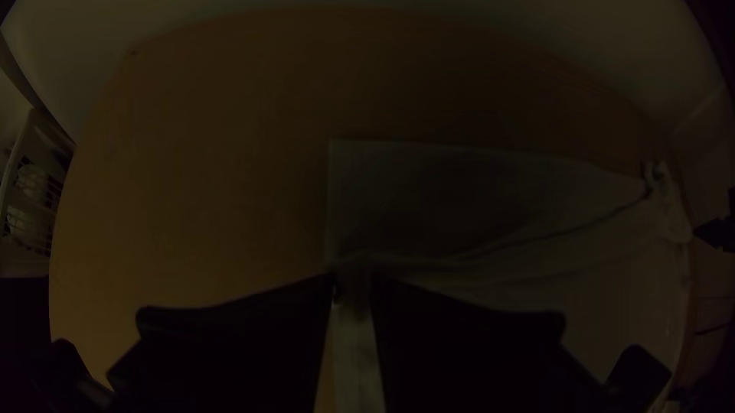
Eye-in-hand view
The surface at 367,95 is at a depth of 18.5 cm.
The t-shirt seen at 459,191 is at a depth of 13.4 cm.
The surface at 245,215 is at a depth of 15.1 cm.
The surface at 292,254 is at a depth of 14.5 cm.
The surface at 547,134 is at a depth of 19.1 cm.
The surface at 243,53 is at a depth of 20.0 cm.
